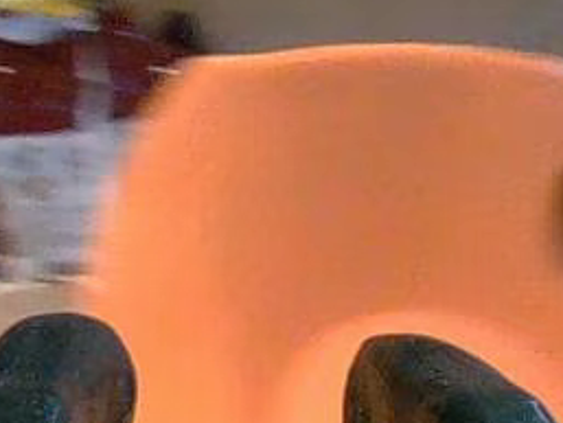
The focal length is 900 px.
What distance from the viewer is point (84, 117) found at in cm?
53.2

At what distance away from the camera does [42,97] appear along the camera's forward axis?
521mm

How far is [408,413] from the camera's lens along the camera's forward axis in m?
0.085

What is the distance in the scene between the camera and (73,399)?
7.5cm
